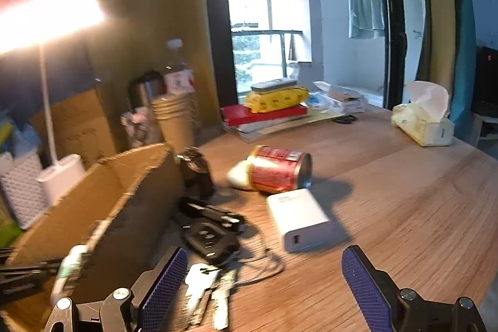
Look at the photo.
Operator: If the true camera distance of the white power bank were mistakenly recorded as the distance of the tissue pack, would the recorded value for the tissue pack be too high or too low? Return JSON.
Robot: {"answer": "too low"}
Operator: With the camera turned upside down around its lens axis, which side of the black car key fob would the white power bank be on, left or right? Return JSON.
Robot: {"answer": "left"}
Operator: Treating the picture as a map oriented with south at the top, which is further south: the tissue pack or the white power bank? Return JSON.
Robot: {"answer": "the tissue pack"}
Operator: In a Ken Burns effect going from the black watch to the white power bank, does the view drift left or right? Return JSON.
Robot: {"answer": "right"}
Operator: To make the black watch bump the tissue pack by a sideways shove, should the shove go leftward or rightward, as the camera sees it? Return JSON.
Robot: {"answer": "rightward"}
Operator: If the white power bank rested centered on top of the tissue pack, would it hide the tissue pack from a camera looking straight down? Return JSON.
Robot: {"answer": "no"}
